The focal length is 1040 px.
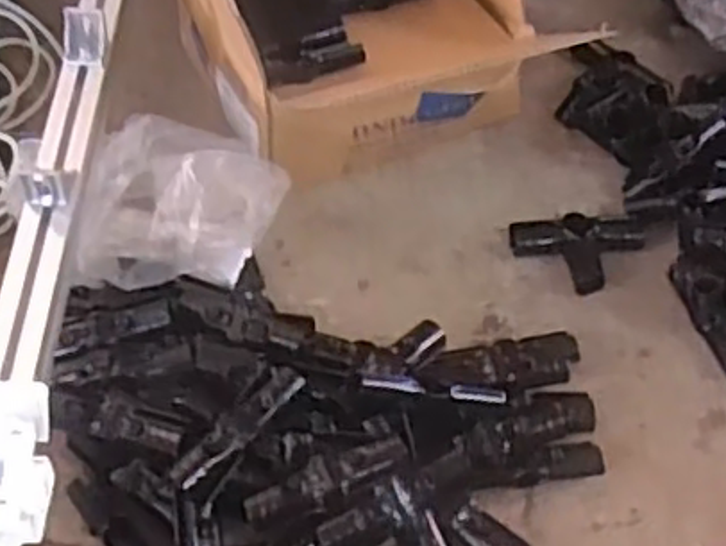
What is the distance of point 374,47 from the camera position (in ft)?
3.698

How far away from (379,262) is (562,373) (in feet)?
0.773

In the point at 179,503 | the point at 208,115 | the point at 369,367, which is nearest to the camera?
the point at 179,503

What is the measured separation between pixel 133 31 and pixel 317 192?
0.316 m

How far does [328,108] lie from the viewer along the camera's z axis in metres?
1.039

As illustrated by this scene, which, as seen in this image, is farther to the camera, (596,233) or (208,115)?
(208,115)

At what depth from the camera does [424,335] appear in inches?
36.47

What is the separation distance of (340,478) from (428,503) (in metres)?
0.072

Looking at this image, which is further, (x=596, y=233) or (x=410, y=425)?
(x=596, y=233)

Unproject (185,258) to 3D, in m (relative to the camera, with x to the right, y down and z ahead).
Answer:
(-0.164, -0.014, 0.962)

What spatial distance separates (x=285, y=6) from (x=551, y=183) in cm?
36.2

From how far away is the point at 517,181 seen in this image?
1136 millimetres

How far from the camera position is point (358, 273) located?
1.047 metres

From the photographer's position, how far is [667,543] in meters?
0.865

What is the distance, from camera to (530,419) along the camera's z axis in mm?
884

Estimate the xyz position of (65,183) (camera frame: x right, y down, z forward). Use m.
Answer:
(-0.252, -0.076, 0.883)

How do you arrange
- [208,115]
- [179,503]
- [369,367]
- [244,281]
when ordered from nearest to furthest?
1. [179,503]
2. [369,367]
3. [244,281]
4. [208,115]

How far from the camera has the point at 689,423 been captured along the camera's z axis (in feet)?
3.067

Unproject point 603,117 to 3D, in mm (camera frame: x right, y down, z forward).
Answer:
(266, -172, 1132)

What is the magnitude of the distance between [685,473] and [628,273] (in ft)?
0.707

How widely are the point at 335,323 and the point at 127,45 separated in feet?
1.480

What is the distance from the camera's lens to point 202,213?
0.945m

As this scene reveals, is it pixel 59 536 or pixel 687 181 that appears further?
pixel 687 181
